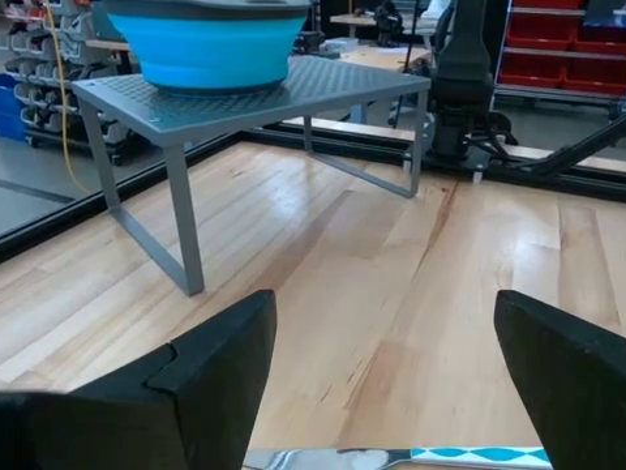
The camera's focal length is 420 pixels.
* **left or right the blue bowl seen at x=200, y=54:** Left
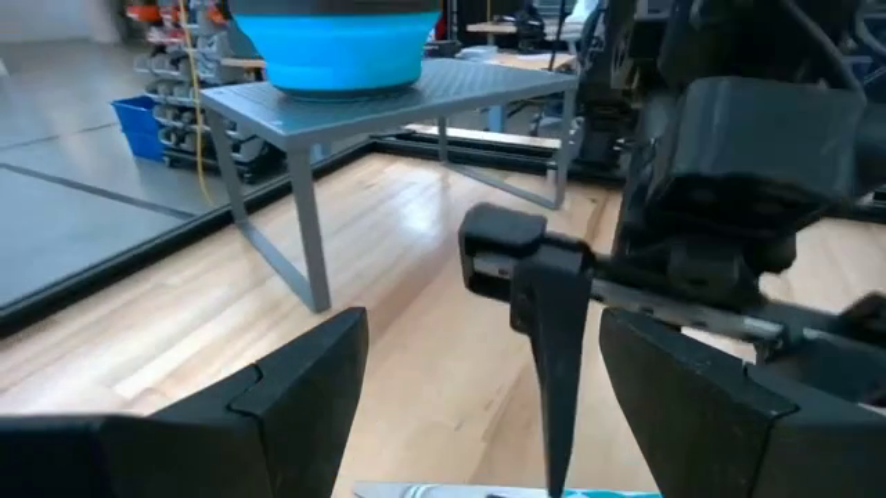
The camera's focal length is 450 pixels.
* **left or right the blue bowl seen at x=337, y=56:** Left
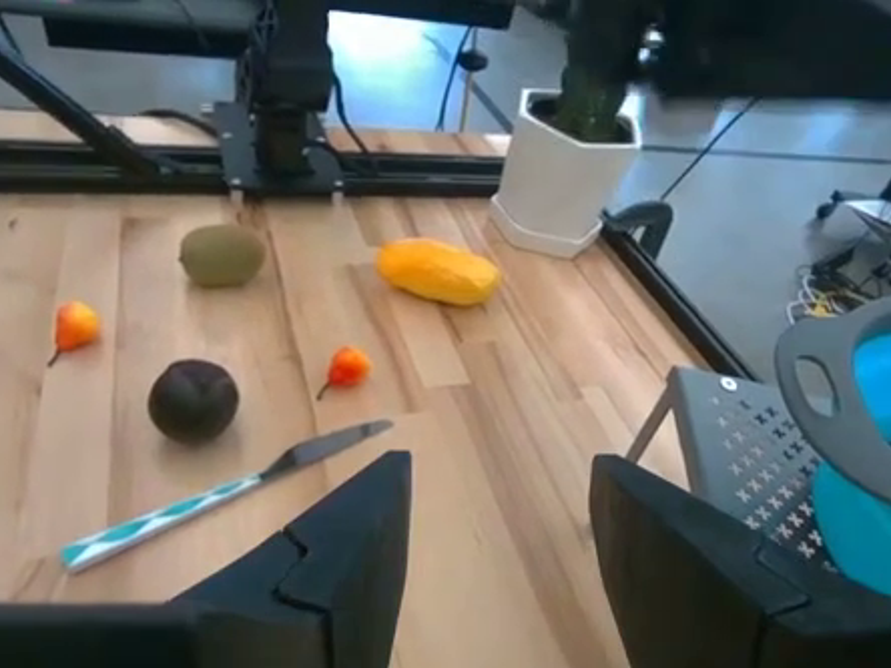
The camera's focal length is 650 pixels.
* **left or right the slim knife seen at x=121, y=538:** Left
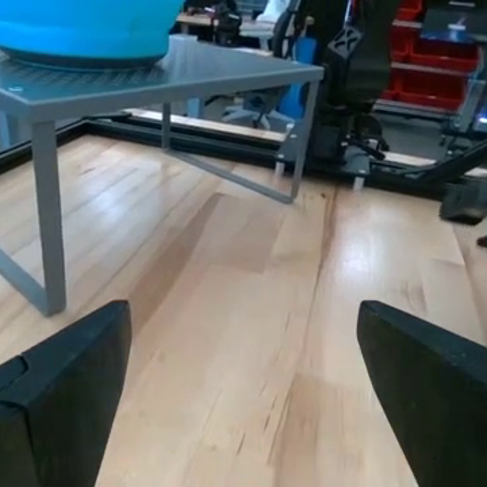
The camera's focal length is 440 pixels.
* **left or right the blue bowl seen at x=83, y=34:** Left
